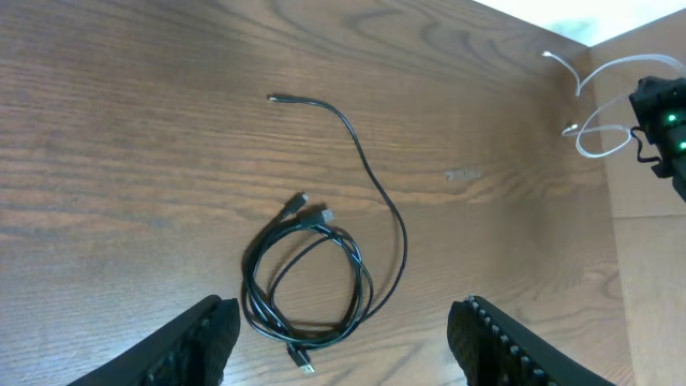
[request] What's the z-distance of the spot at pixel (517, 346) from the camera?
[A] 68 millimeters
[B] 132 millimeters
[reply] [A] 68 millimeters
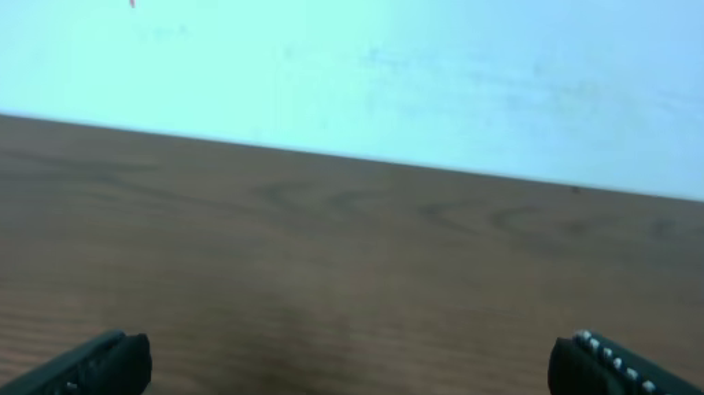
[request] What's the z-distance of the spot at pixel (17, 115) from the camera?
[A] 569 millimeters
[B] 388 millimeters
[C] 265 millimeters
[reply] [A] 569 millimeters
